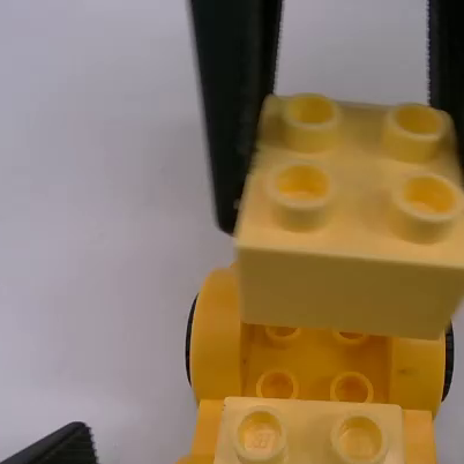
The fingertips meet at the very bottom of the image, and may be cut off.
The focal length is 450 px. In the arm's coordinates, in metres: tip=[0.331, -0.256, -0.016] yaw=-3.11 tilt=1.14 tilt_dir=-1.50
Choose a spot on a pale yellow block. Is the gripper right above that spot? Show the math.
Pale yellow block: pixel (308, 463)
Spot straight below the gripper: (300, 444)
Gap right in the picture ≈ 0.004 m
Gap up in the picture ≈ -0.009 m
Picture right, in the arm's axes = (cos(yaw), sin(yaw)) = (cos(-3.11), sin(-3.11)) = (-1.000, -0.032)
Picture up, in the arm's axes = (-sin(yaw), cos(yaw)) = (0.032, -1.000)
Move = gap right × picture right + gap up × picture up = 0.004 × (-1.000, -0.032) + (-0.009) × (0.032, -1.000) = (-0.004, 0.009) m
Target = tip + move = (0.331, -0.256) + (-0.004, 0.009) = (0.327, -0.247) m
Distance to move = √((-0.004)² + 0.009²) = 0.010 m
Lined up (within 0.02 m)? 0.010 < 0.02, so yes
